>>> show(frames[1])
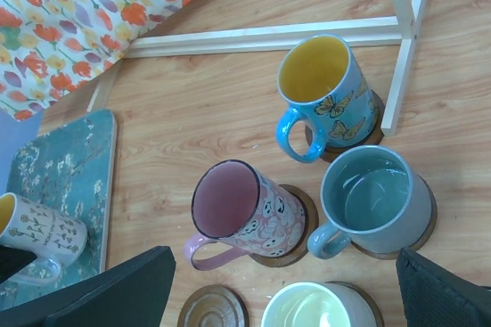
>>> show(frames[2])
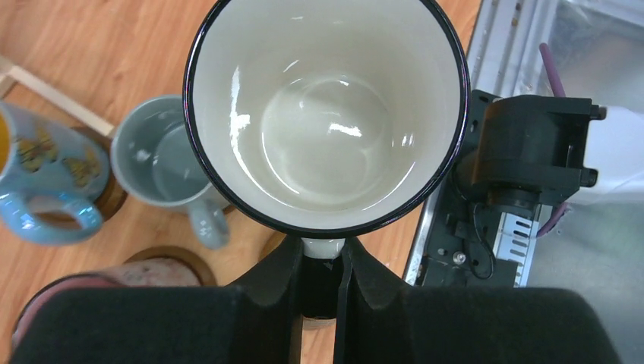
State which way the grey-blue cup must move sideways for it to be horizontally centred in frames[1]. Left
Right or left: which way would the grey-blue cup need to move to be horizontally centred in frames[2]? Right
